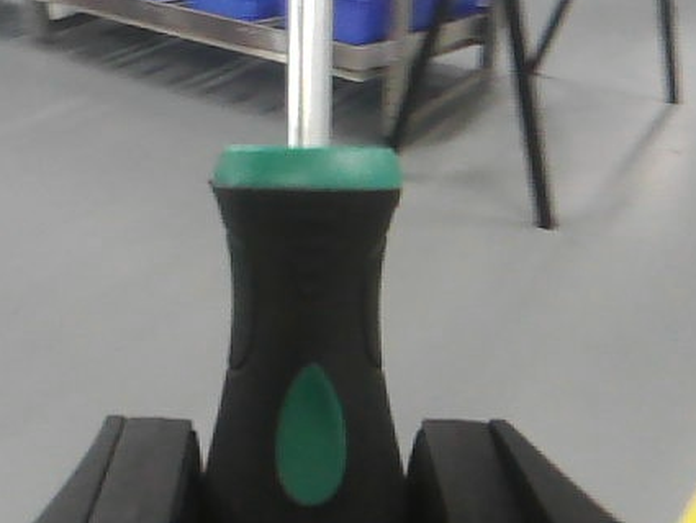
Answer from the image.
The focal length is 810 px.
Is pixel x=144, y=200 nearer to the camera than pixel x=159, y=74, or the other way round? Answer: Pixel x=144, y=200
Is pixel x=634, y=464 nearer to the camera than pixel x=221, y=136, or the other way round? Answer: Pixel x=634, y=464
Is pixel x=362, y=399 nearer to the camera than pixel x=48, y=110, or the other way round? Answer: Pixel x=362, y=399
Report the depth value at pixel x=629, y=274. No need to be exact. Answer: 2.0 metres
